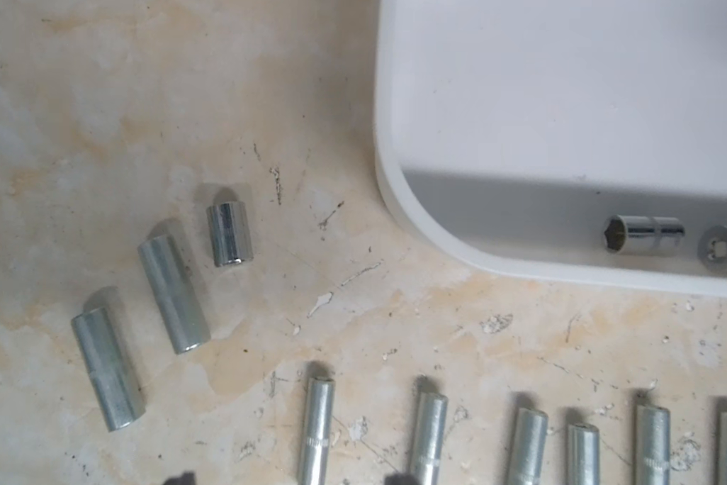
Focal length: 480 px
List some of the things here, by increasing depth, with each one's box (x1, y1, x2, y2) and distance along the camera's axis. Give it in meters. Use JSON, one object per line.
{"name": "silver metal socket", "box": [72, 307, 145, 431], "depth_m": 0.199}
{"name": "silver metal socket", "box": [138, 234, 210, 354], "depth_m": 0.203}
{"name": "silver metal socket", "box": [208, 201, 254, 267], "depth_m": 0.207}
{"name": "silver metal socket", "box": [603, 215, 685, 256], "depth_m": 0.214}

